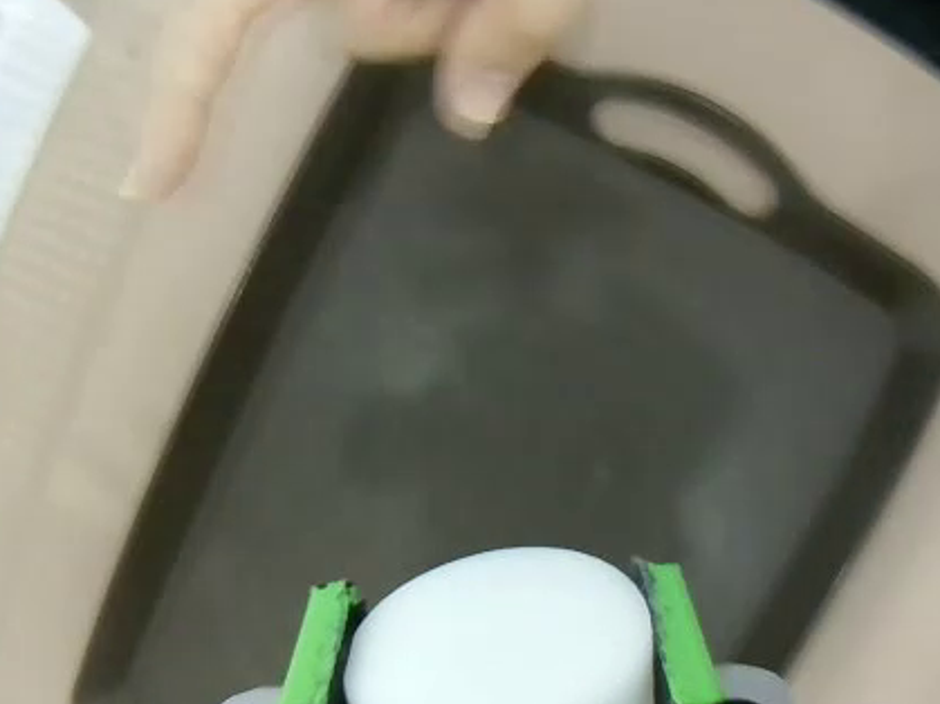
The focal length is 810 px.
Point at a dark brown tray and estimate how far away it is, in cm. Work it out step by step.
Position in the image: (519, 339)
Edge pixels: (218, 332), (812, 620)
Span in pixels = √((812 - 218)² + (620 - 332)²) = 660 px
Physical span ≈ 28.6 cm
Distance from the camera = focal length · physical span / span in pixels = 810 · 28.6 / 660 = 35.1 cm
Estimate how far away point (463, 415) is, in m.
0.354
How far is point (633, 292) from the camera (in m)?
0.342
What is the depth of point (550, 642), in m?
0.134
